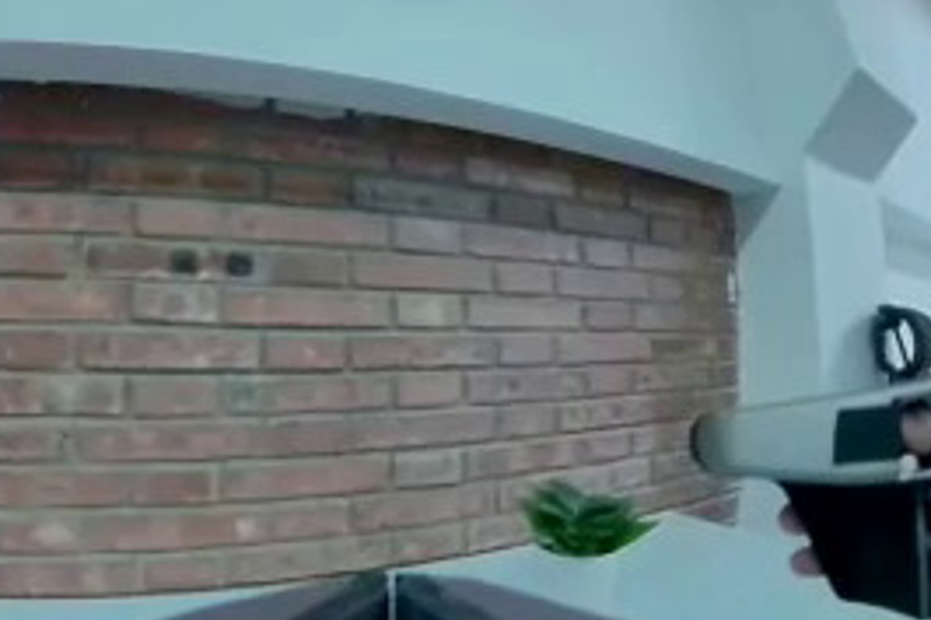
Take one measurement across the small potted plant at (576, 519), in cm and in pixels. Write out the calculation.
Physical size ≈ 11.1 cm
Opposite edges: (544, 486), (613, 556)
Apparent size = √((613 - 544)² + (556 - 486)²) = 98 px
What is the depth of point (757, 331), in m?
1.022
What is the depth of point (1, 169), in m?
0.572
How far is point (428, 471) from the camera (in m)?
0.764
